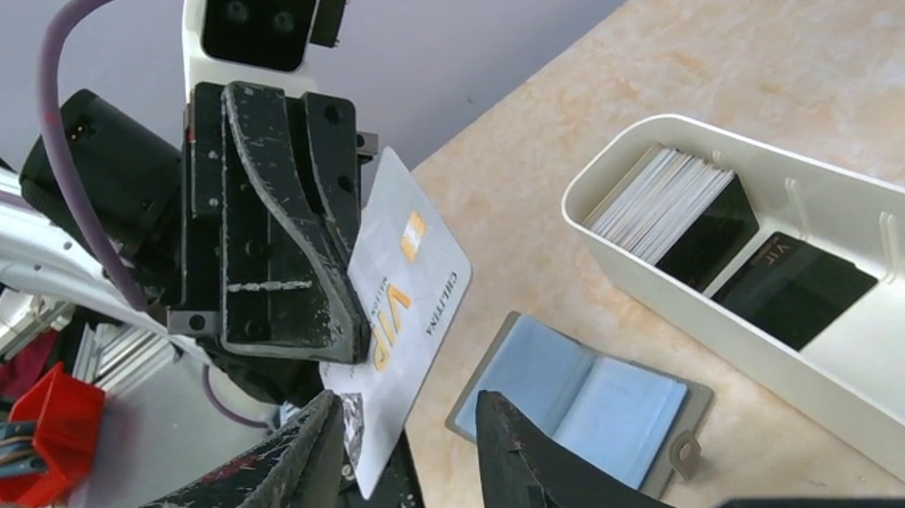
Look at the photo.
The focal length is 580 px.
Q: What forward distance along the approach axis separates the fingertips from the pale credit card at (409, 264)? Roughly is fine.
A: 20mm
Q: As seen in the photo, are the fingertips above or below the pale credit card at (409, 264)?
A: below
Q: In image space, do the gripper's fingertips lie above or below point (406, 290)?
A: below
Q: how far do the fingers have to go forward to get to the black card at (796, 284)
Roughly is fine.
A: 165mm
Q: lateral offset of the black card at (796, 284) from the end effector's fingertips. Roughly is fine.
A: right by 234mm
